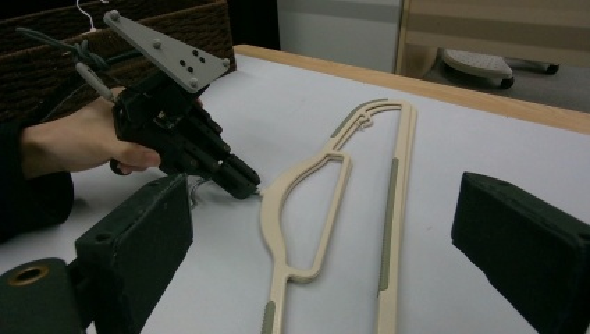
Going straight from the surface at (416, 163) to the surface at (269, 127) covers 7.4 inches.
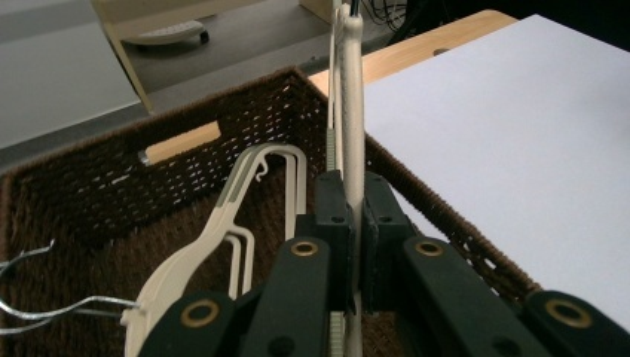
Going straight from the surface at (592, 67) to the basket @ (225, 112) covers 24.2 inches.
